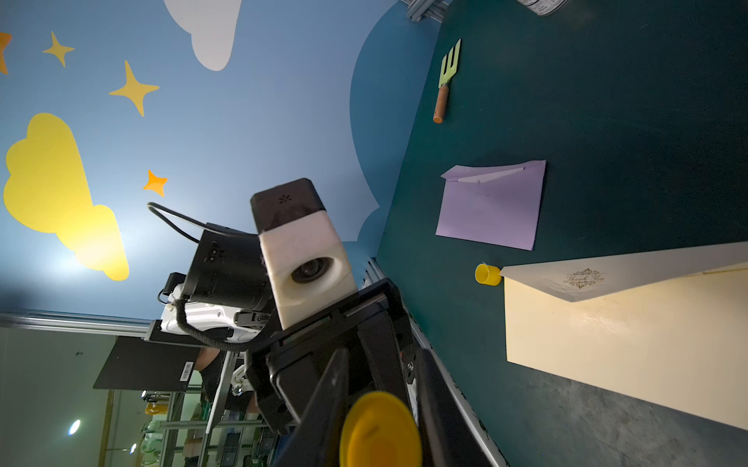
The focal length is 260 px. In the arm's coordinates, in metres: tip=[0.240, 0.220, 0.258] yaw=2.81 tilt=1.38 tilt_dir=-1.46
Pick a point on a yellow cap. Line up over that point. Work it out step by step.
Yellow cap: at (380, 440)
Spot straight below the gripper: (724, 397)
Gap right in the picture ≈ 0.018 m (measured in the arm's xy plane; from this camera angle, the point appears left of the landing spot)
Gap up in the picture ≈ -0.017 m
Picture right, in the arm's axes = (cos(yaw), sin(yaw)) = (cos(2.81), sin(2.81)) = (-0.946, 0.326)
Picture up, in the arm's axes = (-sin(yaw), cos(yaw)) = (-0.326, -0.946)
Move = gap right · picture right + gap up · picture up = 0.018 · (-0.946, 0.326) + (-0.017) · (-0.326, -0.946) = (-0.011, 0.022) m
New position = tip + move = (0.240, 0.220) + (-0.011, 0.022) = (0.229, 0.242) m
Length of the move = √((-0.011)² + 0.022²) = 0.025 m
Already lined up (within 0.02 m)? 0.025 ≥ 0.02, so no
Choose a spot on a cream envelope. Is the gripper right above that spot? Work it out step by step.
Cream envelope: at (635, 325)
Spot straight below the gripper: (724, 397)
Gap right in the picture ≈ -0.026 m
Gap up in the picture ≈ 0.050 m
Picture right, in the arm's axes = (cos(yaw), sin(yaw)) = (cos(2.81), sin(2.81)) = (-0.946, 0.326)
Picture up, in the arm's axes = (-sin(yaw), cos(yaw)) = (-0.326, -0.946)
Move = gap right · picture right + gap up · picture up = -0.026 · (-0.946, 0.326) + 0.050 · (-0.326, -0.946) = (0.008, -0.056) m
New position = tip + move = (0.240, 0.220) + (0.008, -0.056) = (0.248, 0.164) m
Length of the move = √(0.008² + (-0.056)²) = 0.057 m
Lined up (within 0.02 m)? 0.057 ≥ 0.02, so no
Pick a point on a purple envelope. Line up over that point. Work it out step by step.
Purple envelope: at (492, 197)
Spot straight below the gripper: (724, 397)
Gap right in the picture ≈ -0.114 m
Gap up in the picture ≈ 0.252 m
Picture right, in the arm's axes = (cos(yaw), sin(yaw)) = (cos(2.81), sin(2.81)) = (-0.946, 0.326)
Picture up, in the arm's axes = (-sin(yaw), cos(yaw)) = (-0.326, -0.946)
Move = gap right · picture right + gap up · picture up = -0.114 · (-0.946, 0.326) + 0.252 · (-0.326, -0.946) = (0.026, -0.276) m
New position = tip + move = (0.240, 0.220) + (0.026, -0.276) = (0.266, -0.056) m
Length of the move = √(0.026² + (-0.276)²) = 0.277 m
Already lined up (within 0.02 m)? 0.277 ≥ 0.02, so no
